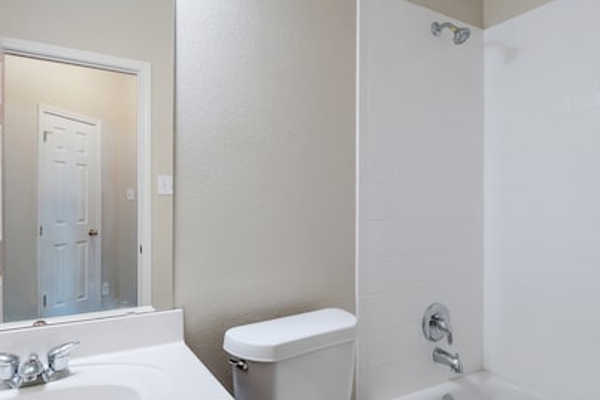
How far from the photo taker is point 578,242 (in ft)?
5.47

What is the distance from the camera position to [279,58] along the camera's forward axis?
5.10 ft

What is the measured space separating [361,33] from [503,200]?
39.7 inches

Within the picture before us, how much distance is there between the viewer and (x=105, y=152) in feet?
4.32

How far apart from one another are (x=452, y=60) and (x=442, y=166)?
497 millimetres

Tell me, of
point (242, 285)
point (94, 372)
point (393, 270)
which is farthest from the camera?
point (393, 270)

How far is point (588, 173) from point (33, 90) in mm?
1920

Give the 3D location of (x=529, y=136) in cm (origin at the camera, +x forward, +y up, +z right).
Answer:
(186, 28, 103)

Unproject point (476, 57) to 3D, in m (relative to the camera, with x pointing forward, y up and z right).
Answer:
(2.06, 0.69, 0.87)

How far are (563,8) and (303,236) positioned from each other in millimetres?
1440

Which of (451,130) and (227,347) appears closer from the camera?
(227,347)

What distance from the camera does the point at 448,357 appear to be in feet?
5.96

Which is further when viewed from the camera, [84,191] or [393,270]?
[393,270]

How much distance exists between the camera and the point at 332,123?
5.43 ft

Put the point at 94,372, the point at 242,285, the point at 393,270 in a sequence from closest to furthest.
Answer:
1. the point at 94,372
2. the point at 242,285
3. the point at 393,270

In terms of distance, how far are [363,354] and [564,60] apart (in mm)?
1470

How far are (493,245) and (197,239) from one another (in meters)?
1.41

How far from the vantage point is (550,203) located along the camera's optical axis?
1.78 meters

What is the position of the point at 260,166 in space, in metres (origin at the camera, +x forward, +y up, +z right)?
(1.51, 0.11, -0.13)

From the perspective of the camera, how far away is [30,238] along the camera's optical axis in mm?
1234

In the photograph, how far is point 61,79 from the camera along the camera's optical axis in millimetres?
1261

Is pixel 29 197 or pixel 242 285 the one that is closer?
pixel 29 197

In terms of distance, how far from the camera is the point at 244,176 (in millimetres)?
1479
